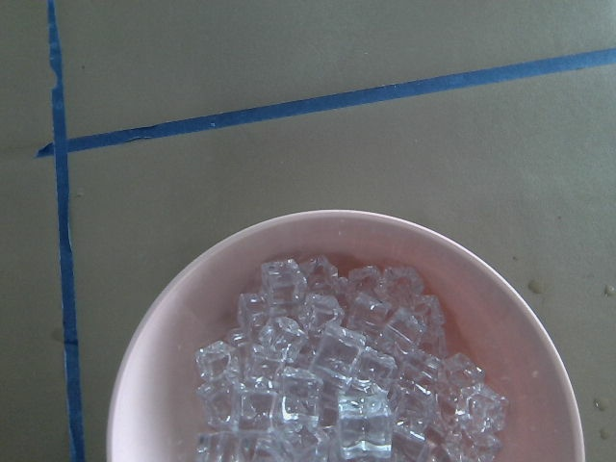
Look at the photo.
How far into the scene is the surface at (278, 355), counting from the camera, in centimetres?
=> 24.8
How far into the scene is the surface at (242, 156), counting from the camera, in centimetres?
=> 31.2
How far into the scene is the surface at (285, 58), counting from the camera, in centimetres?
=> 31.6
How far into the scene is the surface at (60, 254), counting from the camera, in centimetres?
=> 31.7
